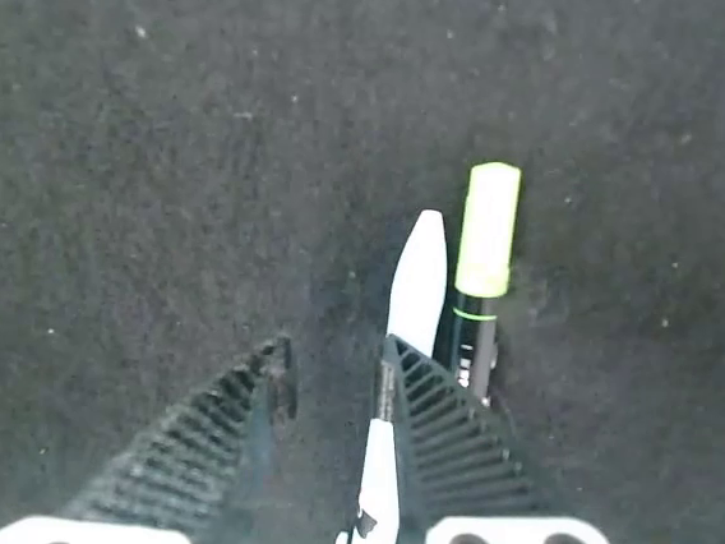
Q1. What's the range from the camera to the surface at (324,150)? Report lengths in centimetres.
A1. Depth: 11.9 cm.

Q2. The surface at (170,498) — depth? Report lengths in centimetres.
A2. I'd estimate 8.4 cm.

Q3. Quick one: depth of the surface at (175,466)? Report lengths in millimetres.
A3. That's 90 mm.

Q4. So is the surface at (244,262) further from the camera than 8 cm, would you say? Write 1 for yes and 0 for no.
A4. 1

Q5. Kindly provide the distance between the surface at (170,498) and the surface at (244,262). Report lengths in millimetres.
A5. Around 56 mm, point to point.

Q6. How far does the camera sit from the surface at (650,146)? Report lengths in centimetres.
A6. The camera is 11.8 cm from the surface at (650,146).

